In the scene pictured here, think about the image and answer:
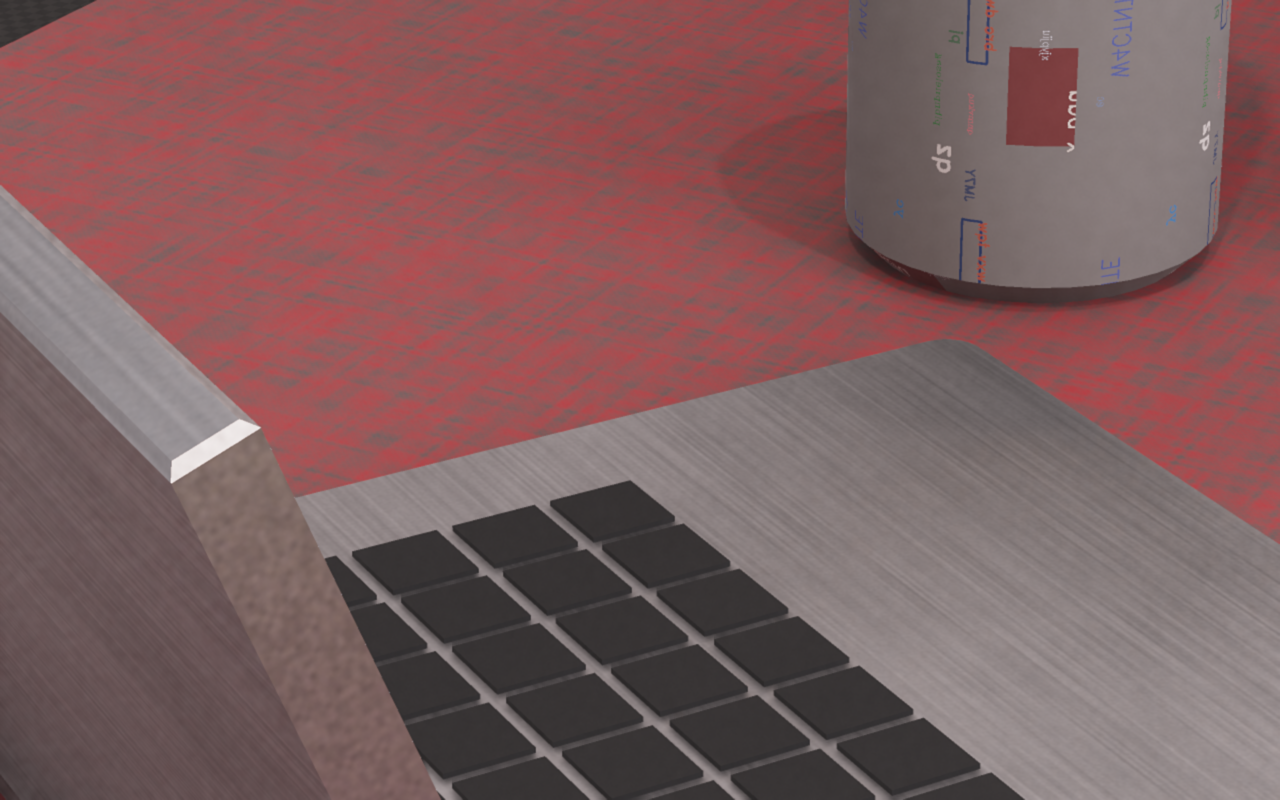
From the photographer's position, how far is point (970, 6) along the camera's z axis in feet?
2.463

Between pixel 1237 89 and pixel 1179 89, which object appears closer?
pixel 1179 89

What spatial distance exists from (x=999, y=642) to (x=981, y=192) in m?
0.159

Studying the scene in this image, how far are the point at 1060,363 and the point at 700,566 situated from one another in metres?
0.130

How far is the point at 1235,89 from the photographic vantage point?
0.887 meters

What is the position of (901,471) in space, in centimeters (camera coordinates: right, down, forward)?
(4.6, 1.3, 68.6)

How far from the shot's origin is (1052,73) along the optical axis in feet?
2.468

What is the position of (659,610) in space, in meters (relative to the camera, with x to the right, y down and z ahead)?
(0.003, 0.035, 0.640)

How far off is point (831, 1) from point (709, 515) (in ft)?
0.976

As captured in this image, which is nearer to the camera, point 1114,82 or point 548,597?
point 548,597

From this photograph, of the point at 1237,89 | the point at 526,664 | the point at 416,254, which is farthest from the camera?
the point at 1237,89

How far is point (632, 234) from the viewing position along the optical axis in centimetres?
81.3

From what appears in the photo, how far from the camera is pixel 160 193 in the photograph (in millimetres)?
835

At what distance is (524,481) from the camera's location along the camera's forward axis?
2.241ft

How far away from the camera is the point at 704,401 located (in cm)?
71.2

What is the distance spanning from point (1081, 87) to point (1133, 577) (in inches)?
5.44

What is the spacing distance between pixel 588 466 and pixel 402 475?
33 millimetres

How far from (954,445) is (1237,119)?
20.4 centimetres

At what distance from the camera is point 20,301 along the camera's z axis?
317 millimetres

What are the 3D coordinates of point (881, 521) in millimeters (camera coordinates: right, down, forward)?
(42, 21, 668)

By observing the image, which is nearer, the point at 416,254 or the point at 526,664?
the point at 526,664

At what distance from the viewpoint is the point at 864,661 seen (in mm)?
624

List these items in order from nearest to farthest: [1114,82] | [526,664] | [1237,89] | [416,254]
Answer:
[526,664]
[1114,82]
[416,254]
[1237,89]
